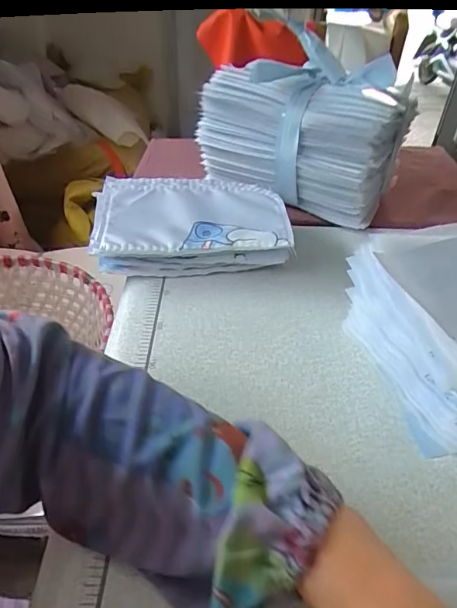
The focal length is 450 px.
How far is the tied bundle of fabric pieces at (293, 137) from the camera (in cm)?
59.4
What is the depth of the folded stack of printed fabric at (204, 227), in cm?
53.5
